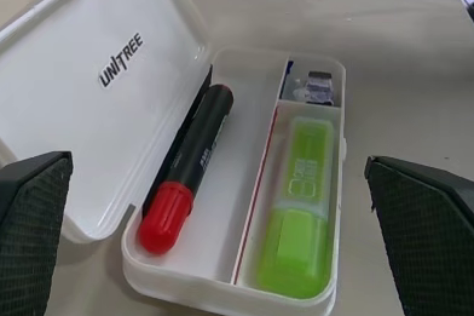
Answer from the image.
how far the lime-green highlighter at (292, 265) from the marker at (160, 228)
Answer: ~5.6 centimetres.
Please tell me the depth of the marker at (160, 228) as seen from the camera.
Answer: ~19.9 centimetres.
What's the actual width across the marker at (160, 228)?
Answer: ~1.6 centimetres.
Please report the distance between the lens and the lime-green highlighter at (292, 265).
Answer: ~17.8 centimetres.
